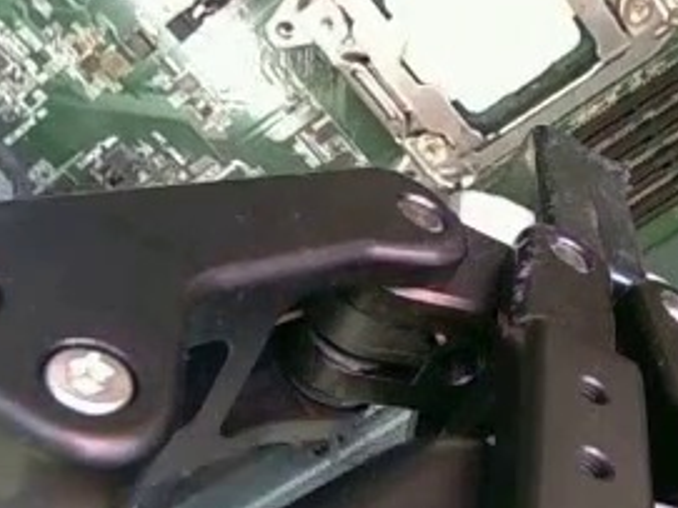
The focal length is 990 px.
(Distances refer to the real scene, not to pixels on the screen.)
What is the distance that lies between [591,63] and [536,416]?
0.207m

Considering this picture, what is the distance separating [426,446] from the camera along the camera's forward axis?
0.284ft

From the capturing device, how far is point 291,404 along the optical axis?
4.29 inches

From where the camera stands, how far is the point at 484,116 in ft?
0.930

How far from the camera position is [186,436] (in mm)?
98

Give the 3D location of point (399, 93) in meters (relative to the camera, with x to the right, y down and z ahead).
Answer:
(0.018, -0.046, 0.283)

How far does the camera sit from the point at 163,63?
29.4 cm

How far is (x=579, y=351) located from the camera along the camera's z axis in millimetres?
97

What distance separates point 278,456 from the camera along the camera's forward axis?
14.55 inches

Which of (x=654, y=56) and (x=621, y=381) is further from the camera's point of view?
(x=654, y=56)

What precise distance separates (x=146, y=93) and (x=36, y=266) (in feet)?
0.738

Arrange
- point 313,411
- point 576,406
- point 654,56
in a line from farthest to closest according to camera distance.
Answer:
point 654,56 → point 313,411 → point 576,406

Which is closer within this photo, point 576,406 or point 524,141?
point 576,406

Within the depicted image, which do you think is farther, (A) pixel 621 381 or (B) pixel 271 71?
(B) pixel 271 71

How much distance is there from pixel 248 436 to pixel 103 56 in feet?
0.692

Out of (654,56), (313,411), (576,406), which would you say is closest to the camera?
(576,406)

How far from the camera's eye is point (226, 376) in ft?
0.327

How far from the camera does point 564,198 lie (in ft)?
0.467

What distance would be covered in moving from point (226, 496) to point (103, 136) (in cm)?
14.1

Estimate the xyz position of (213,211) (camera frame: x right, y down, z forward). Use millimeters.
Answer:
(-12, -4, 98)

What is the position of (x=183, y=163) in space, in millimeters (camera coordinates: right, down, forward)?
(-46, -27, 309)

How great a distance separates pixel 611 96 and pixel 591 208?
0.493ft
